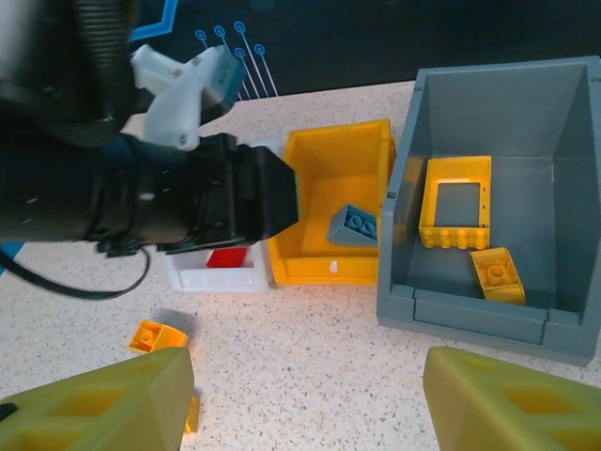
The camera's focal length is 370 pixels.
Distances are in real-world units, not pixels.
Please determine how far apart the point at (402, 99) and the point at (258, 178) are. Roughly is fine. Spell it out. Forty centimetres.
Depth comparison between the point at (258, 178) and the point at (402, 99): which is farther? The point at (402, 99).
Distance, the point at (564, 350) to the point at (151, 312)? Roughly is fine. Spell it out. Forty-two centimetres.
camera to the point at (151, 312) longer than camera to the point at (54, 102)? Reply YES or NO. YES.
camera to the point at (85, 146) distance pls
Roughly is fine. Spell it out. Fifteen centimetres.
